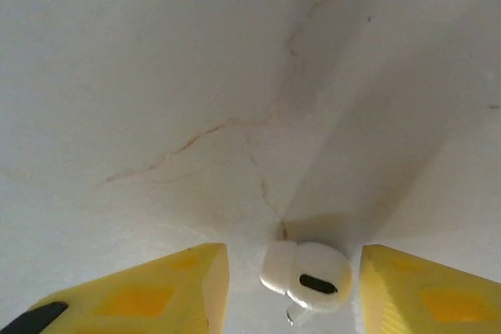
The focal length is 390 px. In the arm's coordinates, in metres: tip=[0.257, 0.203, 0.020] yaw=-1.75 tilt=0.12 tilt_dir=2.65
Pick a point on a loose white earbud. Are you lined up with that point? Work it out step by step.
Loose white earbud: pixel (306, 275)
Going straight down, the gripper lands at: (295, 262)
Gap right in the picture ≈ 0.002 m
Gap up in the picture ≈ -0.001 m
Picture right, in the arm's axes = (cos(yaw), sin(yaw)) = (cos(-1.75), sin(-1.75)) = (-0.178, -0.984)
Picture up, in the arm's axes = (-sin(yaw), cos(yaw)) = (0.984, -0.178)
Move = gap right × picture right + gap up × picture up = 0.002 × (-0.178, -0.984) + (-0.001) × (0.984, -0.178) = (-0.001, -0.002) m
Target = tip + move = (0.257, 0.203) + (-0.001, -0.002) = (0.256, 0.201) m
Distance to move = √((-0.001)² + (-0.002)²) = 0.002 m
Lined up (within 0.02 m)? 0.002 < 0.02, so yes
